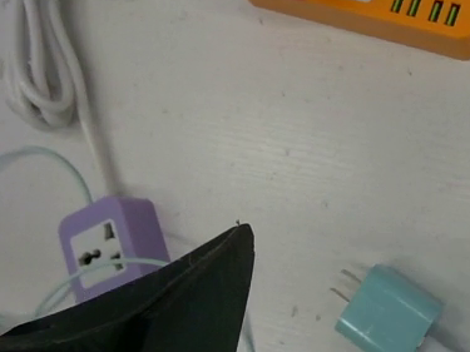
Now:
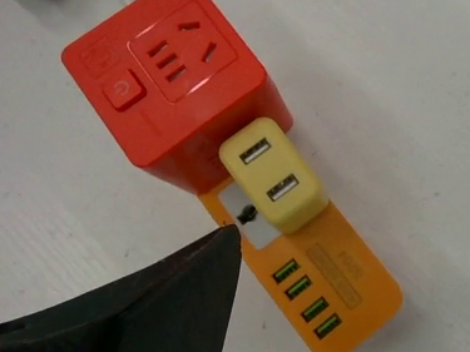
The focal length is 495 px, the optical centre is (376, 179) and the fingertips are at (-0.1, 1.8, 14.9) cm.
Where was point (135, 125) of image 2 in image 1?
out of view
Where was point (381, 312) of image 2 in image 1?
out of view
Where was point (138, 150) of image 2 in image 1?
out of view
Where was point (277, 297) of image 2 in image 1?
[404, 21]
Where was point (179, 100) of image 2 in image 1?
out of view
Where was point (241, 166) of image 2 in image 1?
out of view
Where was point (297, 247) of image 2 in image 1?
out of view
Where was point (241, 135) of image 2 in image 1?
out of view
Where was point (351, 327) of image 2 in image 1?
[469, 1]
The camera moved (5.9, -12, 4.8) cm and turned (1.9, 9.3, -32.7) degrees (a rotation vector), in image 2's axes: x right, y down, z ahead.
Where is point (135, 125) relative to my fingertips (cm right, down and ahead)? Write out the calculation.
Match in image 1: out of view, so can't triangulate
Estimated depth: about 17.7 cm
Right of the camera = (x - centre x) * depth / focal length = (135 - 376) * 17.7 / 495 = -8.6 cm
Down from the camera = (y - centre y) * depth / focal length = (125 - 179) * 17.7 / 495 = -1.9 cm
Offset = (right, down, depth) - fingertips = (-8.6, -1.9, 17.7) - (-0.1, 1.8, 14.9) = (-8.5, -3.7, 2.8) cm
If I closed now, would that point be between the fingertips? no
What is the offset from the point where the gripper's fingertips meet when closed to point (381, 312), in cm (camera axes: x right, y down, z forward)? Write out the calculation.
Match in image 1: out of view, so can't triangulate
Estimated depth: about 22.1 cm
Right of the camera = (x - centre x) * depth / focal length = (381 - 376) * 22.1 / 495 = 0.2 cm
Down from the camera = (y - centre y) * depth / focal length = (312 - 179) * 22.1 / 495 = 5.9 cm
Offset = (right, down, depth) - fingertips = (0.2, 5.9, 22.1) - (-0.1, 1.8, 14.9) = (0.3, 4.1, 7.2) cm
If I closed now, would that point be between the fingertips? no
